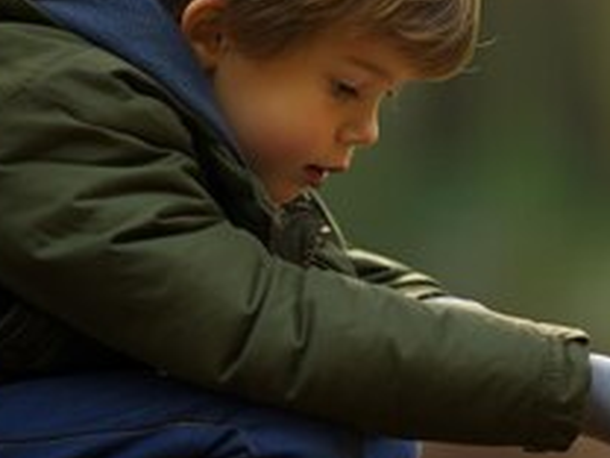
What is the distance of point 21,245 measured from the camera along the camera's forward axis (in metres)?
3.81

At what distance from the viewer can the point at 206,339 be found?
3.81m

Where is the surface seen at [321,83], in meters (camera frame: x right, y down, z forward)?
(0.03, -0.28, 4.23)

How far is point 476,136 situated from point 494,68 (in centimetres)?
75

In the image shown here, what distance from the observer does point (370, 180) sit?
15.5 m

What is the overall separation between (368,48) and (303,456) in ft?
2.74

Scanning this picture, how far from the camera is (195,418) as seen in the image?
3.92 metres

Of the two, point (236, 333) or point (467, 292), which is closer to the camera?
point (236, 333)

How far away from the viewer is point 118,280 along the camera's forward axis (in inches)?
149

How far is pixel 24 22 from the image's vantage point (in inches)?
162

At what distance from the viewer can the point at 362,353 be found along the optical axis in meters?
3.82

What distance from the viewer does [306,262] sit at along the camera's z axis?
14.1ft

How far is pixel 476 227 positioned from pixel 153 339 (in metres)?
11.6

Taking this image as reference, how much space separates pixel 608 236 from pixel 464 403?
39.4 ft

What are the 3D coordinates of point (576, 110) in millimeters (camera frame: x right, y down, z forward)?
(2060, -909, 16483)

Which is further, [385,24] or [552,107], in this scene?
[552,107]

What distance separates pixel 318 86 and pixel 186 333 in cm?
66

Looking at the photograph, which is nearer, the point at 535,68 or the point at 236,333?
the point at 236,333

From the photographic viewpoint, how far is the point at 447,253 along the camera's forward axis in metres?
15.2

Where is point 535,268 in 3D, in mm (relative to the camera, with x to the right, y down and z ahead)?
(1603, 274, 15119)

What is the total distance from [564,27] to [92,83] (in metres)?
13.2
